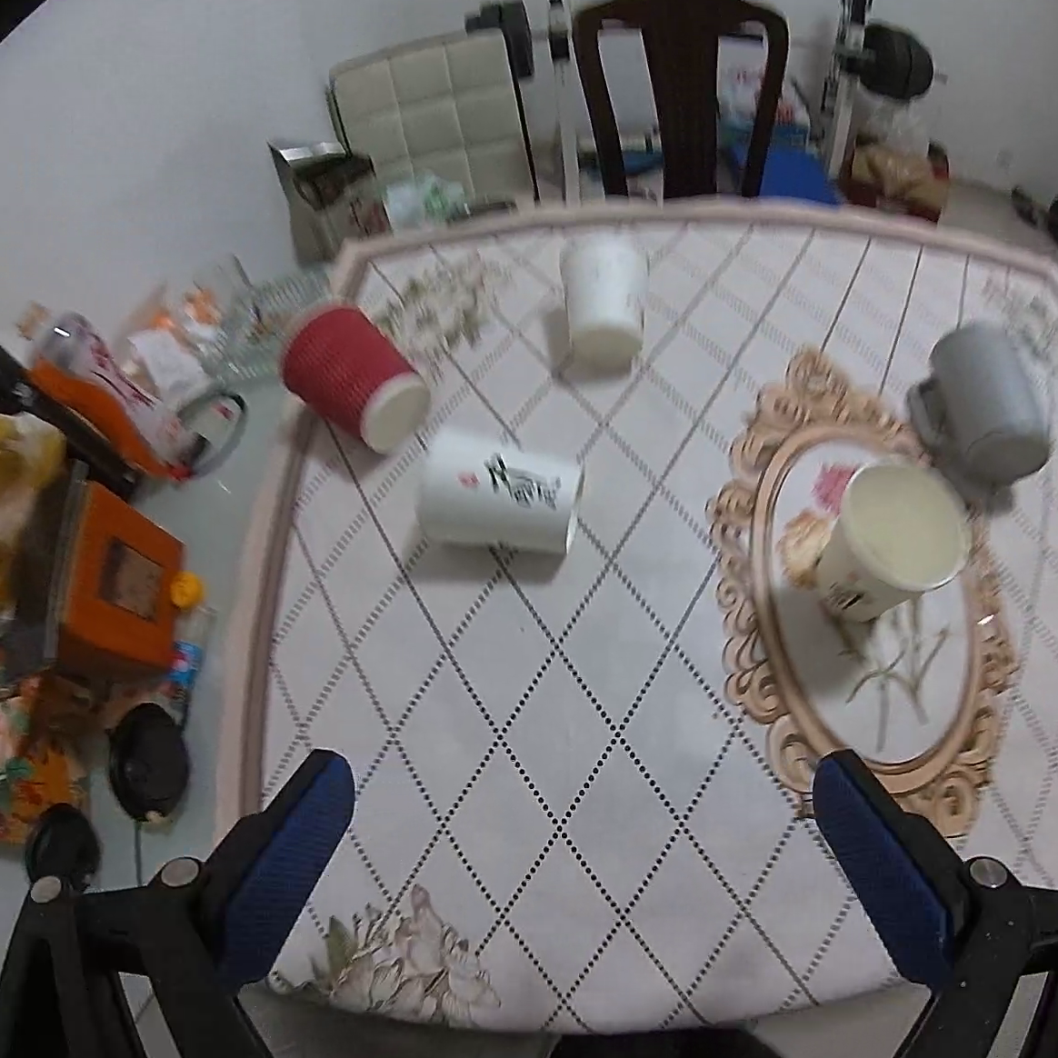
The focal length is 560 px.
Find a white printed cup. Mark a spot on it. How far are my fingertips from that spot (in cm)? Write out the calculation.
Where the fingertips would meet: at (578, 735), depth ≈ 13.1 cm
White printed cup: at (500, 502), depth ≈ 30.6 cm
Forward = object depth - fingertip depth = 30.6 - 13.1 = 17.5 cm
Right of the fingertips ≈ -4.4 cm
Down from the fingertips ≈ -8.4 cm
Straight-line distance = √(forward² + right² + down²) = √(17.5² + (-4.4)² + (-8.4)²) = 19.9 cm
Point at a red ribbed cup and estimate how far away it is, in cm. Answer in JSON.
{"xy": [354, 379], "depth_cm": 34.5}
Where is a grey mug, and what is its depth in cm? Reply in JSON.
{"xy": [982, 406], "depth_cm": 30.0}
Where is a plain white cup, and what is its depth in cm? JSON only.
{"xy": [602, 302], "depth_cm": 36.0}
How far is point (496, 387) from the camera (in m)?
0.407
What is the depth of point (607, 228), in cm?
47.8
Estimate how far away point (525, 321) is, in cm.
43.2
